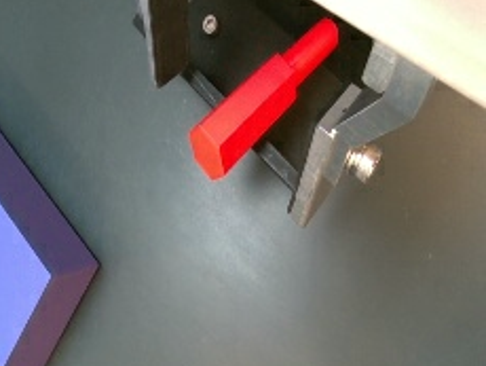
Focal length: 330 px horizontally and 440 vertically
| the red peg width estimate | 2 centimeters |
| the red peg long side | 10 centimeters |
